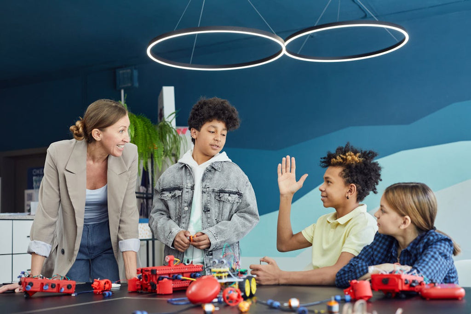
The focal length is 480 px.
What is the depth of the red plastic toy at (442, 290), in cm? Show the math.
Edges: (419, 291), (465, 291)
Physical size ≈ 11.6 cm
Apparent size = 465 - 419 = 46 px
Distance = focal length × physical size / apparent size = 480 × 11.6 / 46 = 121.0 cm
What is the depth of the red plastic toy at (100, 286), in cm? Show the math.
Edges: (91, 286), (111, 286)
Physical size ≈ 6.5 cm
Apparent size = 111 - 91 = 20 px
Distance = focal length × physical size / apparent size = 480 × 6.5 / 20 = 156.0 cm
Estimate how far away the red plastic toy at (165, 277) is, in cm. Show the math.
Edges: (137, 274), (202, 274)
Physical size ≈ 20.3 cm
Apparent size = 202 - 137 = 65 px
Distance = focal length × physical size / apparent size = 480 × 20.3 / 65 = 149.9 cm
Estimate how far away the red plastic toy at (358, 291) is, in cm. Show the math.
Edges: (343, 290), (371, 290)
Physical size ≈ 7.1 cm
Apparent size = 371 - 343 = 28 px
Distance = focal length × physical size / apparent size = 480 × 7.1 / 28 = 121.7 cm
